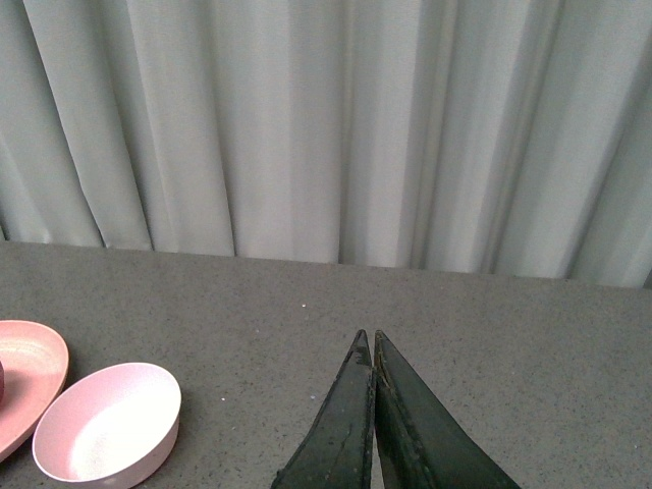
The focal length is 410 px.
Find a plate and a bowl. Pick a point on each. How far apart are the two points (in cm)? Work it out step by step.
Plate: pixel (33, 348), depth ~ 48.0 cm
Bowl: pixel (107, 433), depth ~ 39.6 cm
Gap in the image plane ~ 14.9 cm
Depth gap = 48.0 - 39.6 = 8.4 cm
Distance = sqrt(gap in the image plane**2 + depth gap**2) = sqrt(14.9**2 + 8.4**2) = 17.1 cm
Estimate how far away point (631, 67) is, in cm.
48.6
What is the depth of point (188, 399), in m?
0.436
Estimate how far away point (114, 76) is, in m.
0.563
